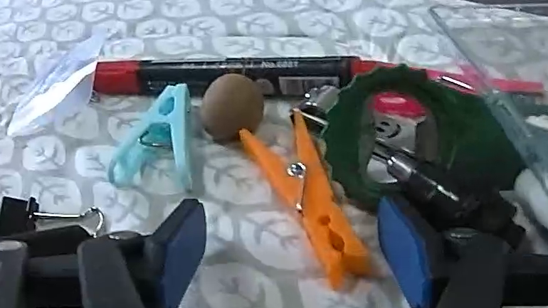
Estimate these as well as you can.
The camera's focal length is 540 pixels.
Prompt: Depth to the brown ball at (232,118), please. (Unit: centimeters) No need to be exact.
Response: Depth: 20 cm.

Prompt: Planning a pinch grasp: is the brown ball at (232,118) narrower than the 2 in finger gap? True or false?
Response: true

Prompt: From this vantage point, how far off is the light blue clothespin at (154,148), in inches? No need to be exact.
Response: The camera is 8 in from the light blue clothespin at (154,148).

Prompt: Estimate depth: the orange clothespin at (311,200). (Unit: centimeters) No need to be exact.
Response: Estimated at 16 cm.

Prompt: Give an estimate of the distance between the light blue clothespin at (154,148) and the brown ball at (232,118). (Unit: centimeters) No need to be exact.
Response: The distance is about 3 cm.

